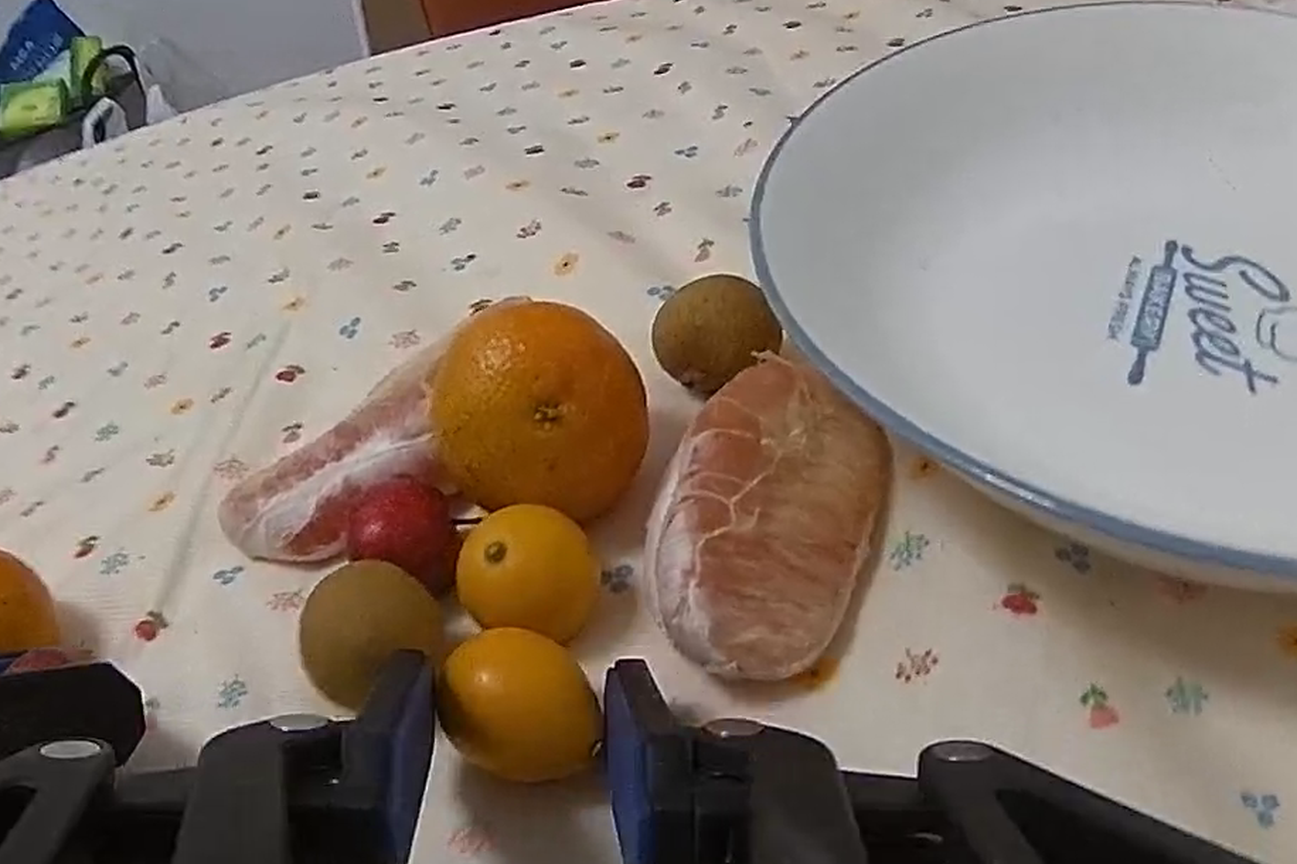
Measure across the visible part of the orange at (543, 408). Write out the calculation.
True size ≈ 4.2 cm
Endpoints: (431, 394), (647, 422)
Size in pixels = √((647 - 431)² + (422 - 394)²) = 218 px
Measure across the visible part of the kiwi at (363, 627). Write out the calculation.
True size ≈ 2.5 cm
Endpoints: (304, 665), (425, 589)
Size in pixels = √((425 - 304)² + (665 - 589)²) = 143 px
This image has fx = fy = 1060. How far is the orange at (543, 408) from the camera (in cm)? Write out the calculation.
Depth = focal length × true size / size in pixels = 1060 × 4.2 / 218 = 20.4 cm
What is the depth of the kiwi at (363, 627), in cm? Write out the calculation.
Depth = focal length × true size / size in pixels = 1060 × 2.5 / 143 = 18.5 cm
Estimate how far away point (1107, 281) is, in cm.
21.4
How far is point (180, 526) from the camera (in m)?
0.245
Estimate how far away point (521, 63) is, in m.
0.434
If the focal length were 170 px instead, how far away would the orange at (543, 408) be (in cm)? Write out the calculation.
Depth = focal length × true size / size in pixels = 170 × 4.2 / 218 = 3.3 cm
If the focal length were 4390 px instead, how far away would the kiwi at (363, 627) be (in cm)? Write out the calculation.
Depth = focal length × true size / size in pixels = 4390 × 2.5 / 143 = 76.7 cm
